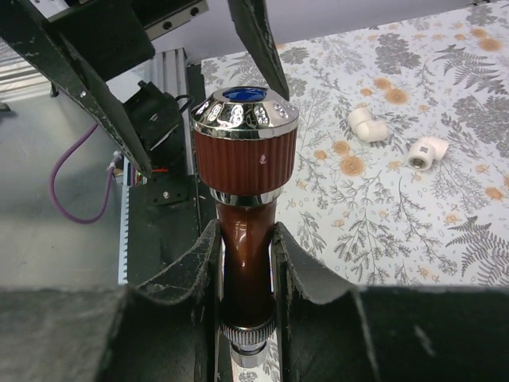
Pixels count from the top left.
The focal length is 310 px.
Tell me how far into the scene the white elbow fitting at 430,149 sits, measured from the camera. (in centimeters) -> 47.3 cm
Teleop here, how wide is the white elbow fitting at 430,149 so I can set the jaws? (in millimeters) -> 52 mm
